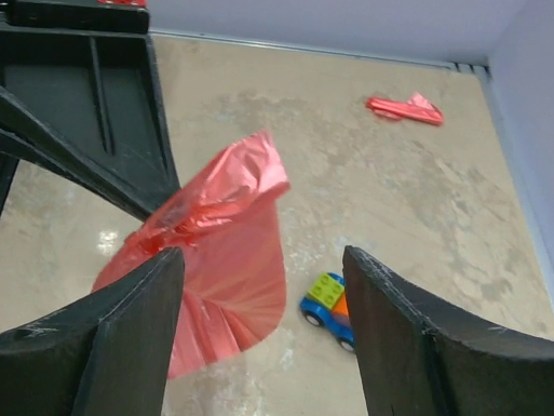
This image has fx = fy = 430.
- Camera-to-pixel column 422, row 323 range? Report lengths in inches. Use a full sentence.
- From where the picture was taken, pixel column 422, row 323 is about 3.2 in away.
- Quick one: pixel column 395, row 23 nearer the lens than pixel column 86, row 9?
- No.
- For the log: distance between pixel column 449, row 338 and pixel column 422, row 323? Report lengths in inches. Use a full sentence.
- From pixel column 449, row 338 to pixel column 422, row 323 it is 0.4 in.
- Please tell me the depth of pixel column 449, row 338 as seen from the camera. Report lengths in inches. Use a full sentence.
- In camera coordinates, pixel column 449, row 338 has a depth of 2.8 in.
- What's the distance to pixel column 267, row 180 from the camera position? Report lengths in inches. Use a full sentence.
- The distance from the camera to pixel column 267, row 180 is 6.3 in.
